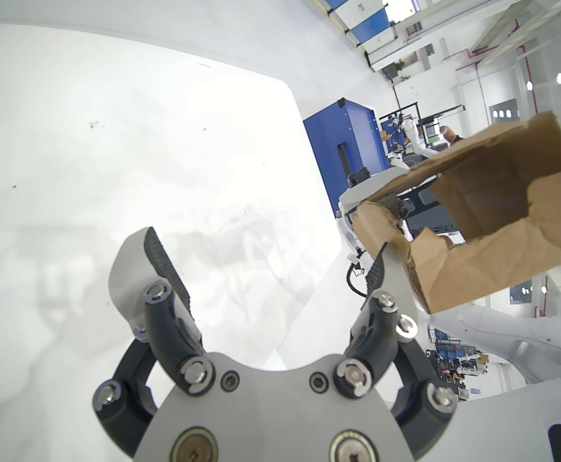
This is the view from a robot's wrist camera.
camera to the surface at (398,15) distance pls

I'd estimate 164.1 in.

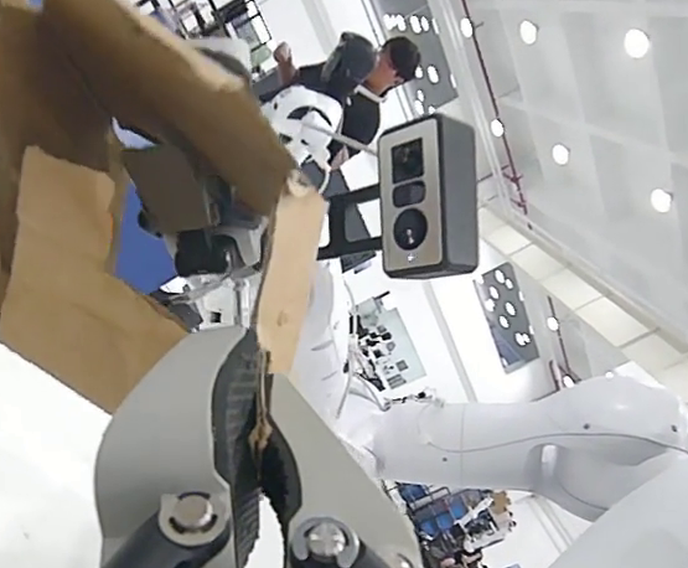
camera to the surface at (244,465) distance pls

I'd estimate 4.5 in.

